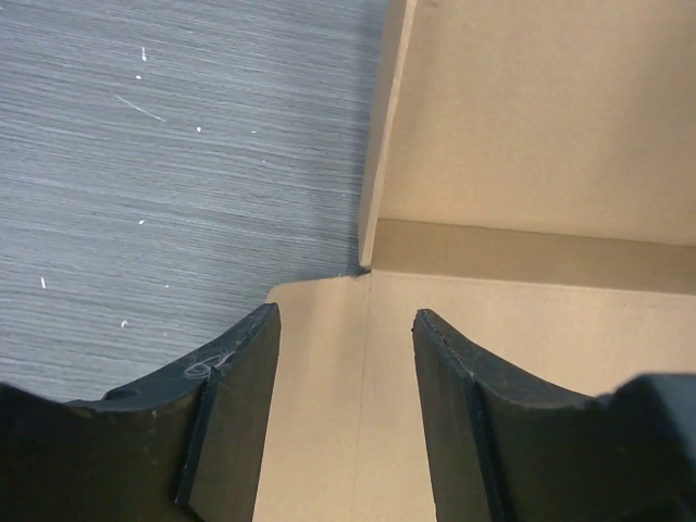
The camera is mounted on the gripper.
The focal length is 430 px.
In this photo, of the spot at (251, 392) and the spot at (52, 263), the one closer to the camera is the spot at (251, 392).
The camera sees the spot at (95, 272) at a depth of 10.5 in.
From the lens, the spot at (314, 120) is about 11.6 in away.
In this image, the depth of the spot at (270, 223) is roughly 11.1 in.
